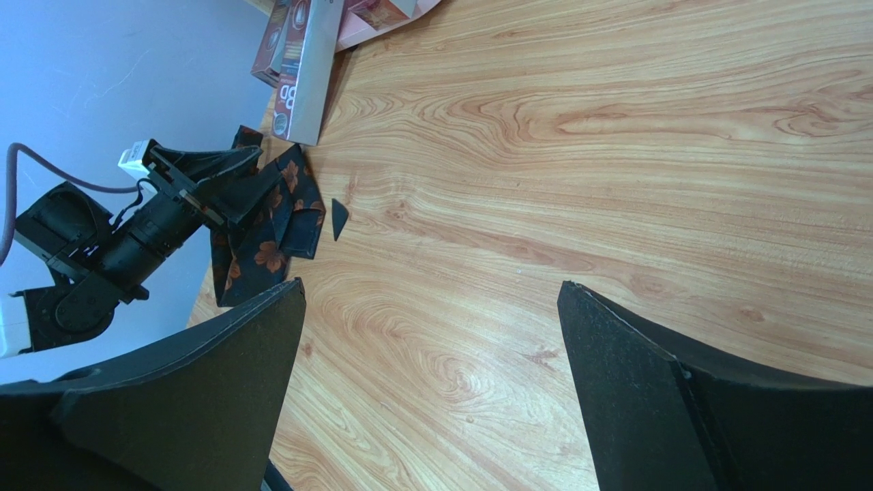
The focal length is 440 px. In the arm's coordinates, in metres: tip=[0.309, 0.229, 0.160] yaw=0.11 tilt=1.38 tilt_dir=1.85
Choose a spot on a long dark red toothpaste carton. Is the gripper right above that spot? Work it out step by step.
Long dark red toothpaste carton: pixel (304, 110)
Where the gripper would land: (602, 353)
Gap right in the picture ≈ -0.295 m
Gap up in the picture ≈ 0.321 m
Picture right, in the arm's axes = (cos(yaw), sin(yaw)) = (cos(0.11), sin(0.11)) = (0.994, 0.110)
Picture up, in the arm's axes = (-sin(yaw), cos(yaw)) = (-0.110, 0.994)
Move = gap right * picture right + gap up * picture up = -0.295 * (0.994, 0.110) + 0.321 * (-0.110, 0.994) = (-0.329, 0.287) m
New position = tip + move = (0.309, 0.229) + (-0.329, 0.287) = (-0.020, 0.516) m
Distance to move = sqrt((-0.329)^2 + 0.287^2) = 0.437 m
Lined up (within 0.02 m)? 0.437 >= 0.02, so no
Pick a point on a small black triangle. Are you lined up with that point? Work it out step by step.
Small black triangle: pixel (337, 210)
Where the gripper would land: (602, 353)
Gap right in the picture ≈ -0.258 m
Gap up in the picture ≈ 0.185 m
Picture right, in the arm's axes = (cos(yaw), sin(yaw)) = (cos(0.11), sin(0.11)) = (0.994, 0.110)
Picture up, in the arm's axes = (-sin(yaw), cos(yaw)) = (-0.110, 0.994)
Move = gap right * picture right + gap up * picture up = -0.258 * (0.994, 0.110) + 0.185 * (-0.110, 0.994) = (-0.277, 0.156) m
New position = tip + move = (0.309, 0.229) + (-0.277, 0.156) = (0.032, 0.385) m
Distance to move = sqrt((-0.277)^2 + 0.156^2) = 0.318 m
Lined up (within 0.02 m)? 0.318 >= 0.02, so no
